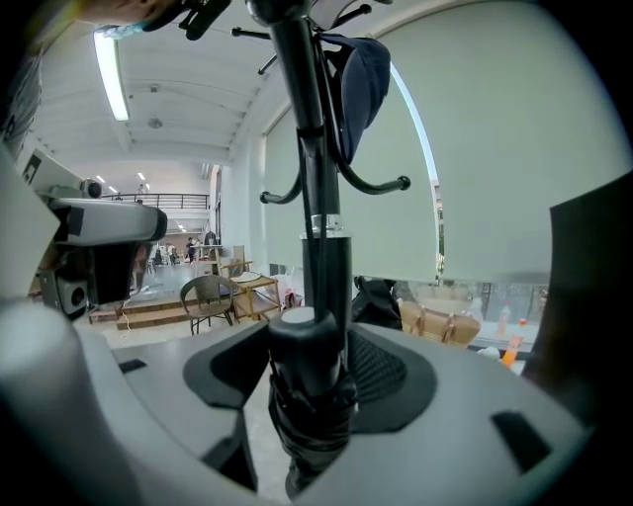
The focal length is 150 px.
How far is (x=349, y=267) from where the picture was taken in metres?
0.132

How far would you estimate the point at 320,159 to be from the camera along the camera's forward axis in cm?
12.9

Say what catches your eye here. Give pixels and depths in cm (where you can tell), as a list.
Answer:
- coat stand [314,178]: 13.6 cm
- folded black umbrella [306,402]

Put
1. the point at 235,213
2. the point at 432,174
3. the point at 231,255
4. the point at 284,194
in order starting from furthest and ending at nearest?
1. the point at 231,255
2. the point at 235,213
3. the point at 284,194
4. the point at 432,174

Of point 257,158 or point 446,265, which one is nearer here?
point 446,265

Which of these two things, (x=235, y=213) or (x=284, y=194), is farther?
(x=235, y=213)

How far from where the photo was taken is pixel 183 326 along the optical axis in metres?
1.550

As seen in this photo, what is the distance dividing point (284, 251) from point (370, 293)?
101.9 centimetres

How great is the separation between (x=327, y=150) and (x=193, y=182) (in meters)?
8.135

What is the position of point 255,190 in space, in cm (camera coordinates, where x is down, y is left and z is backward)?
(-80.0, 68.1, -177.0)

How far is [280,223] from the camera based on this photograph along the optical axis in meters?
1.552

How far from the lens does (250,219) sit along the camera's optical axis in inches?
68.92

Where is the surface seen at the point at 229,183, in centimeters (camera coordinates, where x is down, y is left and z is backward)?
(-131.2, 148.9, -248.4)

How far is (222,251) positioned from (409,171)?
3262 millimetres

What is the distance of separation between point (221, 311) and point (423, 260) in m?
1.721

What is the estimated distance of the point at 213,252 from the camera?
276.2 cm

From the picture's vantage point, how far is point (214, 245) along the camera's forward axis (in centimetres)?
264.1

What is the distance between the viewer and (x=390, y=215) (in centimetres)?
73.8
